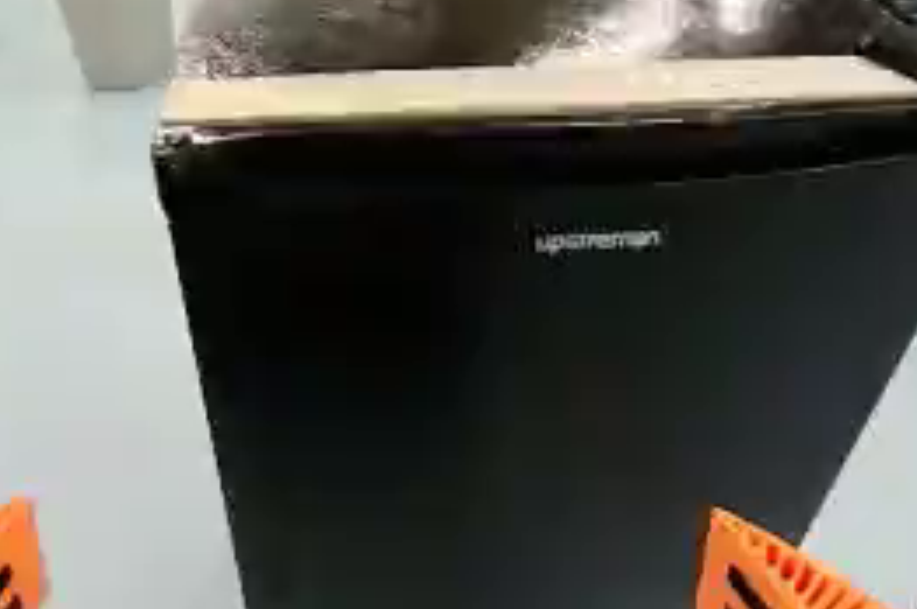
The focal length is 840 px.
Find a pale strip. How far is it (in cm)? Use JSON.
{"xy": [540, 92], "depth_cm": 47.5}
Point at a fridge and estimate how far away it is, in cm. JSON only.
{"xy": [526, 463], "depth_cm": 59.8}
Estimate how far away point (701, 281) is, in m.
0.501
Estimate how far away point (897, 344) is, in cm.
55.6
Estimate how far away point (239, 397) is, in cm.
54.0
